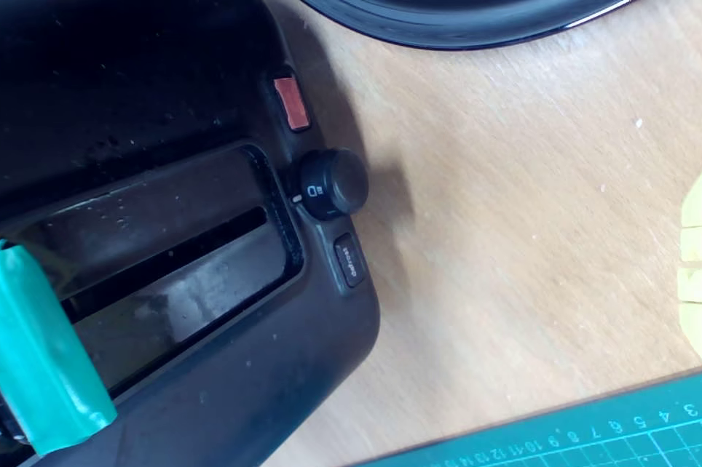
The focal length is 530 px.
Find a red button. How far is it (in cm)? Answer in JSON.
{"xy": [290, 101], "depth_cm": 27.7}
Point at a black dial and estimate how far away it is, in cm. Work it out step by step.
Pixel: (332, 183)
Opposite edges: (323, 150), (342, 215)
Size in the image = √((342 - 323)² + (215 - 150)²) = 68 px
True size ≈ 3.4 cm
Distance = focal length · true size / size in the image = 530 · 3.4 / 68 = 26.5 cm
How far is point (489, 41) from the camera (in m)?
0.246
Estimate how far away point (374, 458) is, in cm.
43.2
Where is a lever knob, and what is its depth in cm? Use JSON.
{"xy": [26, 342], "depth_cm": 14.3}
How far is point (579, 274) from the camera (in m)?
0.282
